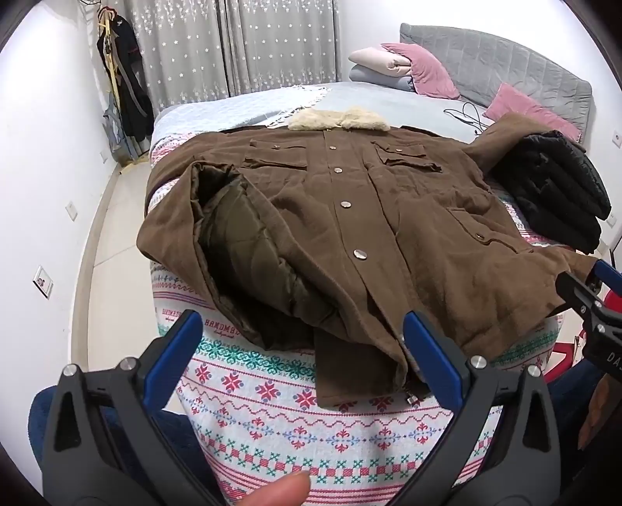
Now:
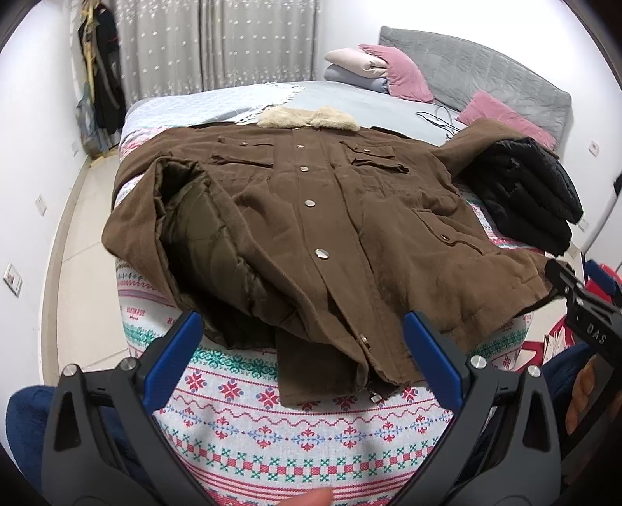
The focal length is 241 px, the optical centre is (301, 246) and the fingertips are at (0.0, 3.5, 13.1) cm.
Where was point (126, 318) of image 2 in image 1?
[161, 320]
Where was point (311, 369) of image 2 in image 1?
[350, 370]
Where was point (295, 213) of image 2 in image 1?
[332, 214]
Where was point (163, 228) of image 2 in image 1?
[201, 231]
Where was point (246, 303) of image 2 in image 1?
[287, 304]
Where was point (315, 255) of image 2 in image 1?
[353, 256]
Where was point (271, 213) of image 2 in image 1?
[308, 215]
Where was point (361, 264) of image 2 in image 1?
[398, 264]
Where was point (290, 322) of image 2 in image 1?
[331, 322]
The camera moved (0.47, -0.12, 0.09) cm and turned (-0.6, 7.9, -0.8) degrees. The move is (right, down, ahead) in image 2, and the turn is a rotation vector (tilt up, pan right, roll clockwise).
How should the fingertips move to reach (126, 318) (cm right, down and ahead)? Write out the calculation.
Match in image 1: (161, 320)
Lens distortion: too large to triangulate
Depth by eye: about 19.5 cm
Right of the camera: about -18.5 cm
Down from the camera: about 7.6 cm
From the fingertips = (right, down, depth) - fingertips = (-18.5, 7.6, 19.5) - (0.0, 3.5, 13.1) = (-18.5, 4.1, 6.4) cm
Between the fingers? no
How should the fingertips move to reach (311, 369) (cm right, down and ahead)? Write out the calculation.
Match in image 1: (350, 370)
Lens distortion: too large to triangulate
Depth by eye: about 15.5 cm
Right of the camera: about 0.7 cm
Down from the camera: about 8.8 cm
From the fingertips = (right, down, depth) - fingertips = (0.7, 8.8, 15.5) - (0.0, 3.5, 13.1) = (0.7, 5.3, 2.4) cm
Between the fingers? no
